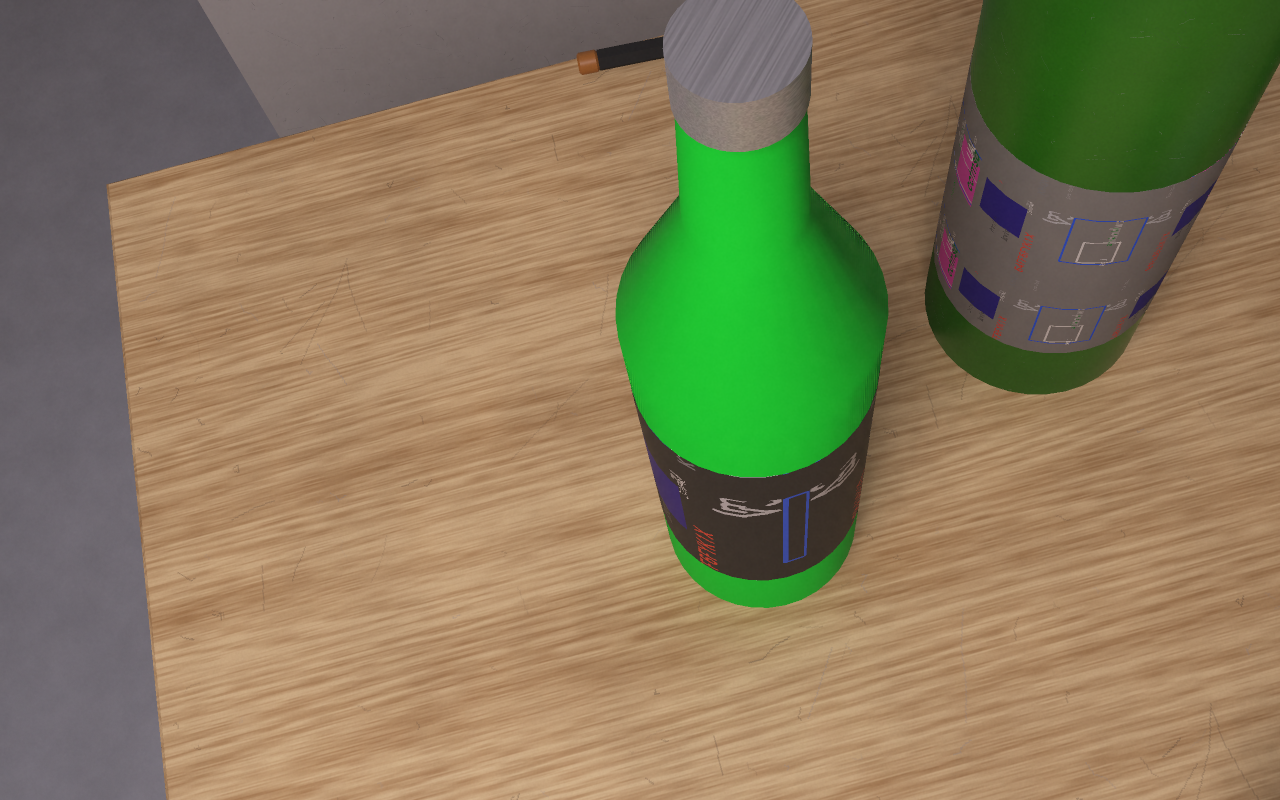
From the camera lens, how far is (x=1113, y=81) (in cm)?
36.5

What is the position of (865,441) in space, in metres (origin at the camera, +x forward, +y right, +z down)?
(0.423, 0.071, 0.013)

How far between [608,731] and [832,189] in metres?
0.258

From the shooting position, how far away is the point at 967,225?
1.566ft

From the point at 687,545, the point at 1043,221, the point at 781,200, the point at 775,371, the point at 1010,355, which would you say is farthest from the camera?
the point at 1010,355

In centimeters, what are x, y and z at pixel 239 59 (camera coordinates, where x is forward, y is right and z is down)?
(103.4, -30.9, -26.3)

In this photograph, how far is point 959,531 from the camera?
533 mm

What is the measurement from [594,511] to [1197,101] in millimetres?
282

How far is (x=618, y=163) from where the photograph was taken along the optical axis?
618mm

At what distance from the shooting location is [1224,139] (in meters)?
0.398

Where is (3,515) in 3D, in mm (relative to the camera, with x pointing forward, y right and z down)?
(1457, -692, 126)

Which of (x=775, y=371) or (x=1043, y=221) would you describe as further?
(x=1043, y=221)

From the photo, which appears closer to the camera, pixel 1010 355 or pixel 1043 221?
pixel 1043 221

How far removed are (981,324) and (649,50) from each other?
21.7cm

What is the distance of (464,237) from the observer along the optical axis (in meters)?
0.610

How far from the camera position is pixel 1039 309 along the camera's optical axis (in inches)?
19.15

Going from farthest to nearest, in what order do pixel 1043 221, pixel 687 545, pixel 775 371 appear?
pixel 687 545
pixel 1043 221
pixel 775 371

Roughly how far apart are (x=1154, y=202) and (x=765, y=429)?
0.156 metres

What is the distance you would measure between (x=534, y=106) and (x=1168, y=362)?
1.006ft

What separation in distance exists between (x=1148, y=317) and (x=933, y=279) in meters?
0.096

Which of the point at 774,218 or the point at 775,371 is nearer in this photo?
the point at 774,218

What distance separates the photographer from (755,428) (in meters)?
0.358

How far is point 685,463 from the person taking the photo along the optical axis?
39.9 centimetres
